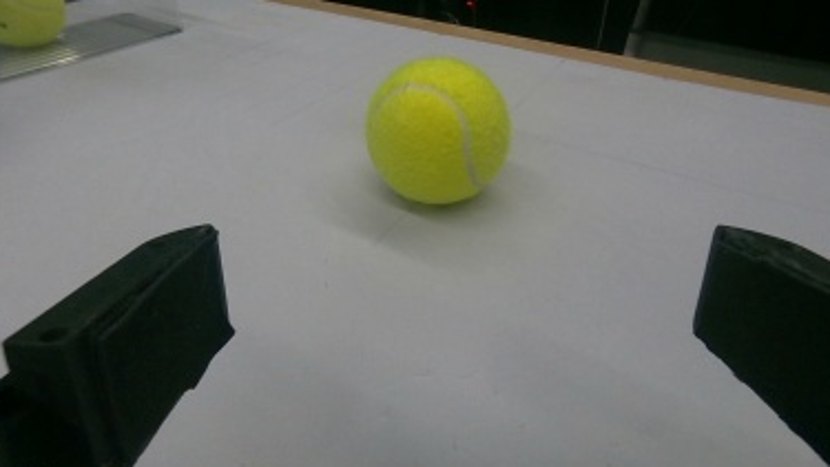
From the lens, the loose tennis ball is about 7.7 in away.
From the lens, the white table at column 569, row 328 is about 7.0 in away.
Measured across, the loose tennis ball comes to 2.5 in.
